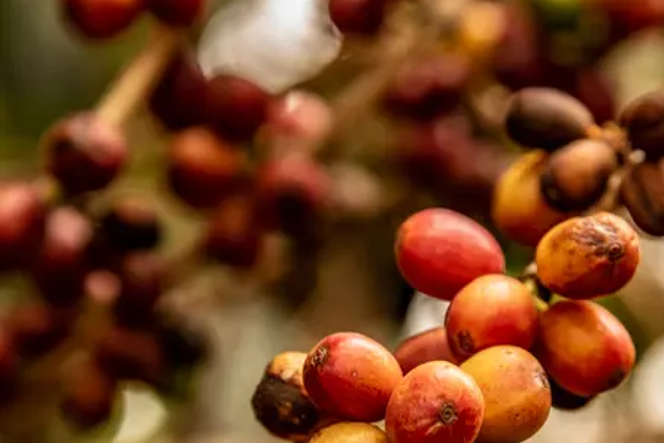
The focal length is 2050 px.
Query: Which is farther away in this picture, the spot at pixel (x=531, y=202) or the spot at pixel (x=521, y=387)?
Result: the spot at pixel (x=531, y=202)
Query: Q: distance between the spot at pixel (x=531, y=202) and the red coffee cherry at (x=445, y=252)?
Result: 2.6 cm
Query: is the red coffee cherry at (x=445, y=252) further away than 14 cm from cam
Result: yes
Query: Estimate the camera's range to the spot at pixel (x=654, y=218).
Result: 31.6 cm
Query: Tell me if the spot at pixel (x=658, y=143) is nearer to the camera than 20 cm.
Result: no
